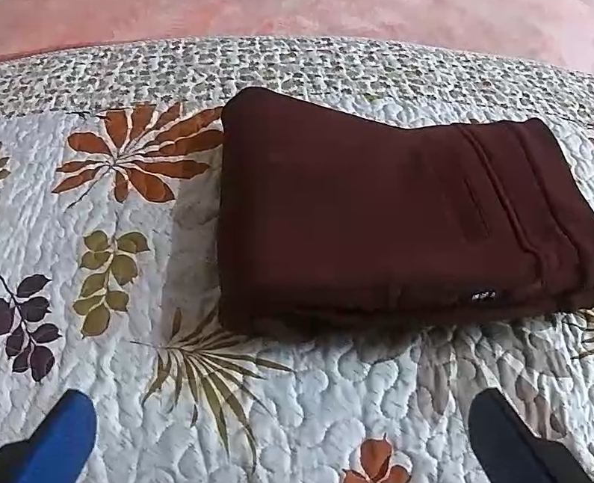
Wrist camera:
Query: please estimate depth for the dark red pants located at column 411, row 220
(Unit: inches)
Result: 11.7
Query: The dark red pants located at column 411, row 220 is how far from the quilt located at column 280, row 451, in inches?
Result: 6.6
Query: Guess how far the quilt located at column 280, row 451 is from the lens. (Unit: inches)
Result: 9.9
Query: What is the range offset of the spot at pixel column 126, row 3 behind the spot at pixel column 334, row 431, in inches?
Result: 16.0
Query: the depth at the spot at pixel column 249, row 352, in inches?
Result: 11.4
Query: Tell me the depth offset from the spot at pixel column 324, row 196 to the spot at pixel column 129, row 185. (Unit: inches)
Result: 3.1
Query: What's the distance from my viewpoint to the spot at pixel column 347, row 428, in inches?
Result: 10.3
